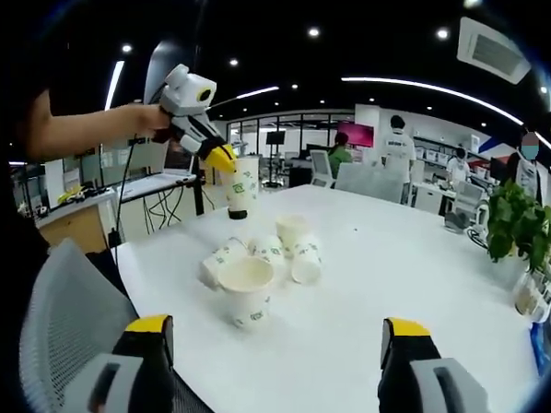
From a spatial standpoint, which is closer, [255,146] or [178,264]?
[178,264]

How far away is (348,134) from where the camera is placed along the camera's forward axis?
110.13 inches

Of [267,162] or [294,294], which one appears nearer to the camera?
[294,294]

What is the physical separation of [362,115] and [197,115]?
519.0 centimetres

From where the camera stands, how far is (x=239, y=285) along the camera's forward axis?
210mm

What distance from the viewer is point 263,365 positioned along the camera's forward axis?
17.9cm

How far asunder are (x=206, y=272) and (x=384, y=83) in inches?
186.57

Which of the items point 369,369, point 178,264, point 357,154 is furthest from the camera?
point 357,154

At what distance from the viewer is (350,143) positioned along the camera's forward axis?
9.278 ft

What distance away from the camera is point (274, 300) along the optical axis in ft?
0.990

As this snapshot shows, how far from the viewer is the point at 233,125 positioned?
18.721ft

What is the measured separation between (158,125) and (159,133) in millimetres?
24

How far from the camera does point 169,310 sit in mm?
254

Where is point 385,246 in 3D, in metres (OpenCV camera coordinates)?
(0.321, 0.110, 0.492)

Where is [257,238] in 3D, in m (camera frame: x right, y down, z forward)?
(-0.035, 0.062, 0.377)

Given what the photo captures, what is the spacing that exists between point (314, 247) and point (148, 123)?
37.5cm

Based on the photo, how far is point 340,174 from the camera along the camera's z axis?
1224 mm

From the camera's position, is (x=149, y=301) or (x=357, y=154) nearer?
(x=149, y=301)

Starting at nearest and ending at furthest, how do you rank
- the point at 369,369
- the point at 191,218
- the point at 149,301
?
the point at 369,369, the point at 149,301, the point at 191,218

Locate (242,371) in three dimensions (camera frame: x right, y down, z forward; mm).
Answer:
(-40, 197, 169)

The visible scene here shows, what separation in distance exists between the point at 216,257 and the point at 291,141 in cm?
549.1

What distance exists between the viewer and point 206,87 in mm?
246

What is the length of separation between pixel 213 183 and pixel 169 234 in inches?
180.44
